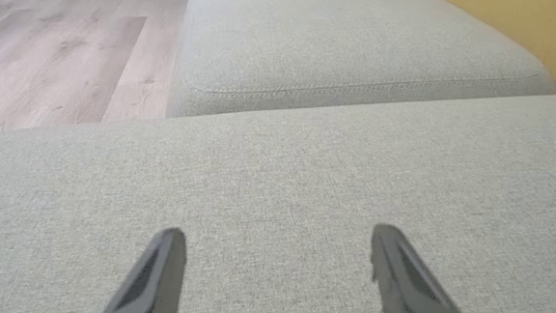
- pixel (250, 160) observed depth: 37 cm
- pixel (195, 140) depth from viewpoint: 42 cm
- pixel (358, 5) or pixel (176, 204) nearer camera: pixel (176, 204)
- camera range to pixel (77, 244): 29 cm
- pixel (45, 235) observed depth: 30 cm
- pixel (381, 145) range from camera: 39 cm
- pixel (45, 235) distance from pixel (176, 204): 9 cm
